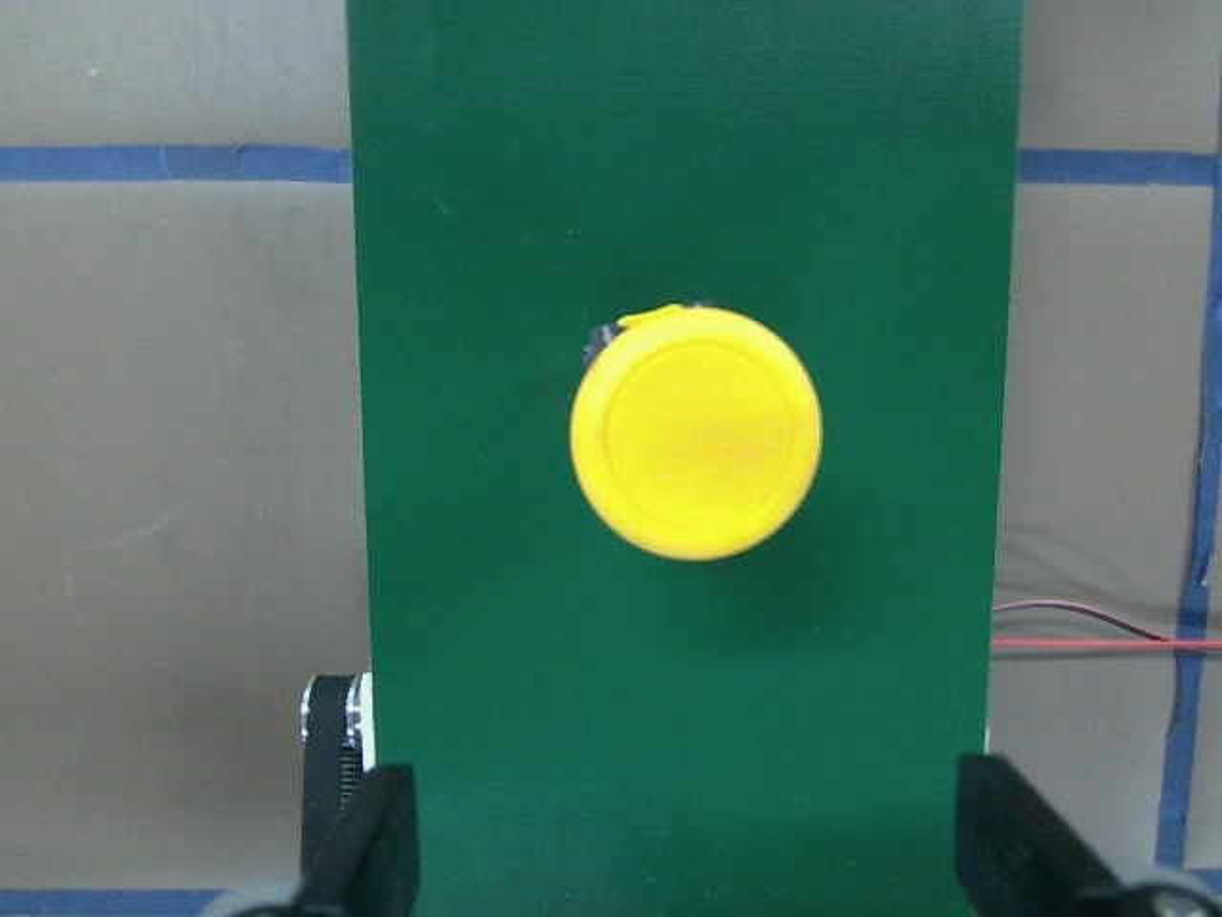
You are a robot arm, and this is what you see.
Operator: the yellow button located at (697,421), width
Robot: 4.5 centimeters
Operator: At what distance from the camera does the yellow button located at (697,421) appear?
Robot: 15.6 centimeters
